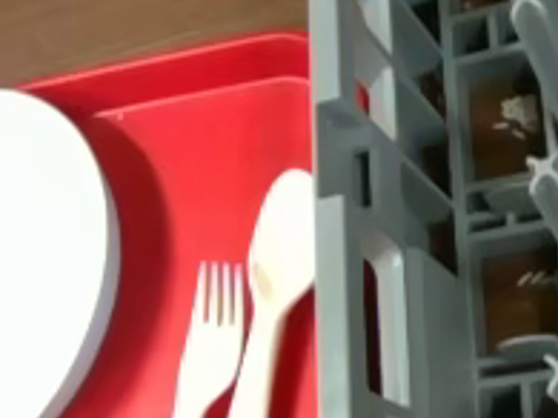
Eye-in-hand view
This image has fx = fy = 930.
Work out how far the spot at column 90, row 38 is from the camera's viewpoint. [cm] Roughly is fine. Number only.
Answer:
47
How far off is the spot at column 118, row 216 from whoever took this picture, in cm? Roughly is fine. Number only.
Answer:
40
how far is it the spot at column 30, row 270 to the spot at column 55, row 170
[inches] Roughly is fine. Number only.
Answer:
2
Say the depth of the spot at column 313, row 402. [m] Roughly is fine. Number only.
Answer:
0.33
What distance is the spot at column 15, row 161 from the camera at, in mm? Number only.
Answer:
452
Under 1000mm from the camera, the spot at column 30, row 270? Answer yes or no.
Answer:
yes
